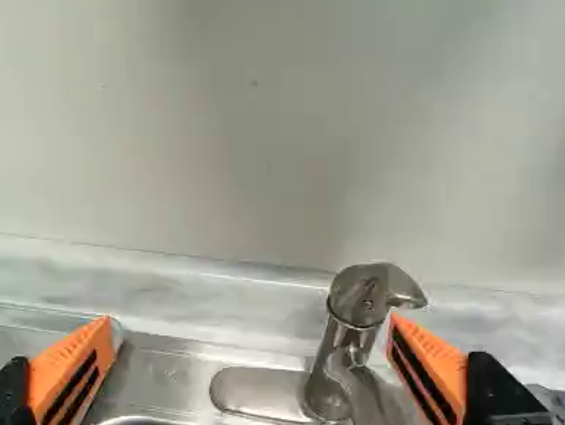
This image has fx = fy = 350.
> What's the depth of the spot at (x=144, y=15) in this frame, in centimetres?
25.9 cm.
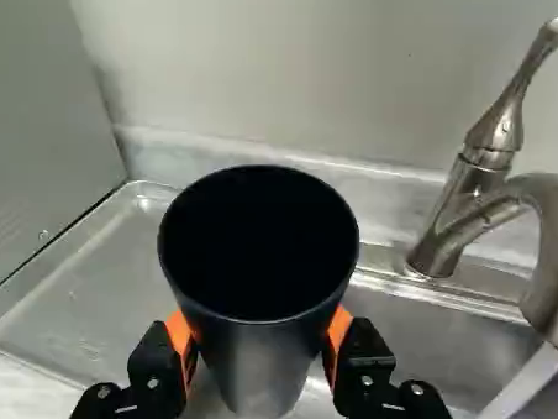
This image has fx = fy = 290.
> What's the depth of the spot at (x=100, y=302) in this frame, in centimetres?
30.6 cm.
